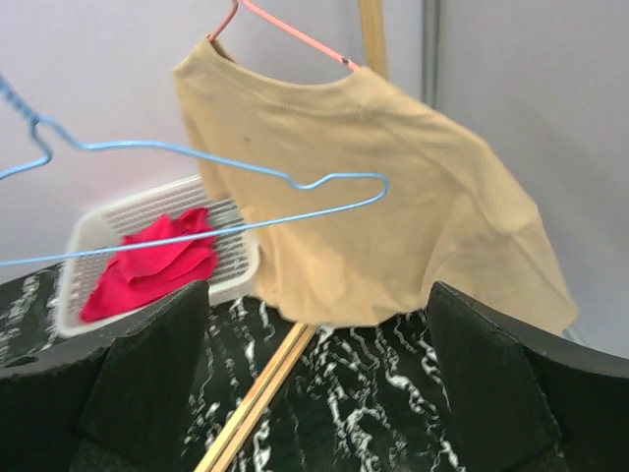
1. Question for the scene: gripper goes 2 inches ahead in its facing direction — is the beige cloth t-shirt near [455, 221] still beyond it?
Yes
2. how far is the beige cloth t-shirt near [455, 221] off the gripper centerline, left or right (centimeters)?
10.8 centimeters to the right
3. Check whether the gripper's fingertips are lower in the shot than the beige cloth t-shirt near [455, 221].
Yes
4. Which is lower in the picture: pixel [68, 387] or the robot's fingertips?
Pixel [68, 387]
